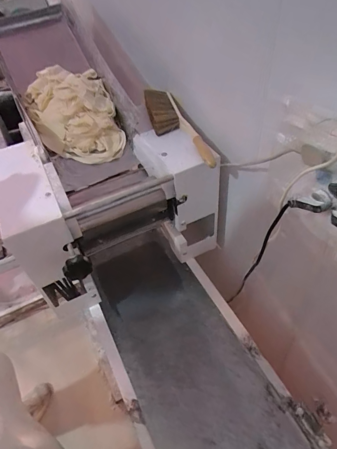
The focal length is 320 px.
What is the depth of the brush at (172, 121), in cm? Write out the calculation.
Edge pixels: (153, 89), (210, 168)
Physical span across the view ≈ 24.5 cm
Apparent span = √((210 − 153)² + (168 − 89)²) = 97 px
Distance from the camera = focal length × physical span ÷ apparent span = 320 × 24.5 ÷ 97 = 80.8 cm
